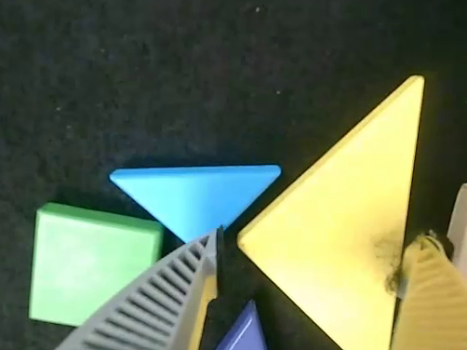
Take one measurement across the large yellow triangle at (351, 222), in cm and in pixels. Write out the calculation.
True span ≈ 4.0 cm
Edges: (263, 211), (403, 229)
Span in pixels = √((403 - 263)² + (229 - 211)²) = 141 px
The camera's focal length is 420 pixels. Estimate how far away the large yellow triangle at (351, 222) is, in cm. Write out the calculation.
Depth = focal length × true span / span in pixels = 420 × 4.0 / 141 = 11.9 cm
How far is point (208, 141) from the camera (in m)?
0.116
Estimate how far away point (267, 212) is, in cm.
12.0
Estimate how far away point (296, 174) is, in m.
0.120
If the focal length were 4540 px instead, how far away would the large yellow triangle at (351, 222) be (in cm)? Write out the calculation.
Depth = focal length × true span / span in pixels = 4540 × 4.0 / 141 = 128.8 cm
